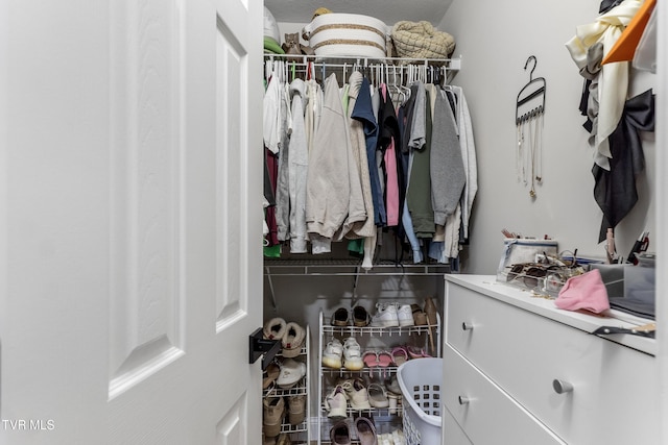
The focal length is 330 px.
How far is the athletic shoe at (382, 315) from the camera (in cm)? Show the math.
Edge pixels: (370, 321), (398, 321)
Physical size parallel to the image plane ≈ 14.9 cm
Size in the image = 398 − 370 = 28 px
Distance from the camera = focal length × physical size ÷ size in the image = 330 × 14.9 ÷ 28 = 175.6 cm
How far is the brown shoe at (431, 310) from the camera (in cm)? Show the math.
Edge pixels: (428, 297), (433, 325)
Physical size parallel to the image plane ≈ 15.9 cm
Size in the image = √((433 − 428)² + (325 − 297)²) = 28 px
Distance from the camera = focal length × physical size ÷ size in the image = 330 × 15.9 ÷ 28 = 187.4 cm
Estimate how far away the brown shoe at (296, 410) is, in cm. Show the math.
Edge pixels: (297, 395), (296, 425)
Physical size parallel to the image plane ≈ 15.4 cm
Size in the image = √((297 − 296)² + (425 − 395)²) = 30 px
Distance from the camera = focal length × physical size ÷ size in the image = 330 × 15.4 ÷ 30 = 169.4 cm
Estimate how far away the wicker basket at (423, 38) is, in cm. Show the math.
Edge pixels: (391, 40), (454, 40)
Physical size parallel to the image plane ≈ 32.5 cm
Size in the image = 454 − 391 = 63 px
Distance from the camera = focal length × physical size ÷ size in the image = 330 × 32.5 ÷ 63 = 170.2 cm
